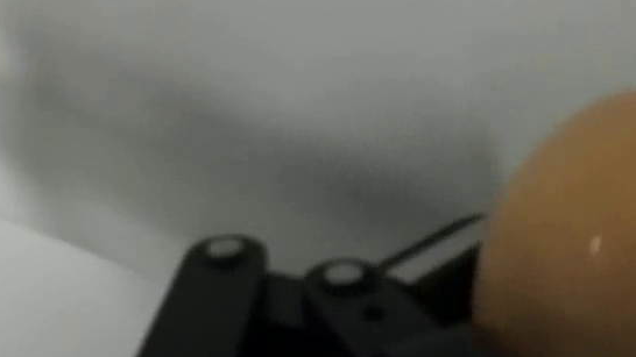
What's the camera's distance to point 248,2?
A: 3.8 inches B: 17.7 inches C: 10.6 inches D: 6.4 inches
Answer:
D
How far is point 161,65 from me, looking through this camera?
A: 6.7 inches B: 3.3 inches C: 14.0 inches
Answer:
A
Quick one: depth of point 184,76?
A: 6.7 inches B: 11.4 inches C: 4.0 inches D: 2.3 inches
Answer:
A
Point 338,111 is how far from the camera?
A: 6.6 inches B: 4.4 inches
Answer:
A
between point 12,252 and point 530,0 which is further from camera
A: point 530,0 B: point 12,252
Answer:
B
